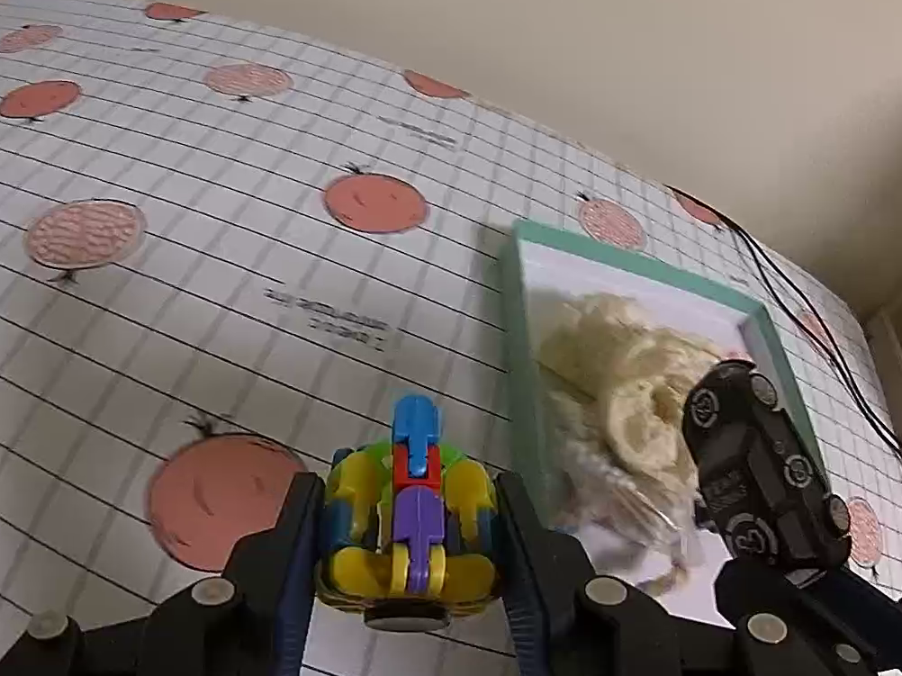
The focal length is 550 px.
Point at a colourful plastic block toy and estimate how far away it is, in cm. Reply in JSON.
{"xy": [406, 527], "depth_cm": 9.4}
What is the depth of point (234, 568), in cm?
8.6
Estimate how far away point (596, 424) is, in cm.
23.5
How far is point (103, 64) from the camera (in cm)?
38.6
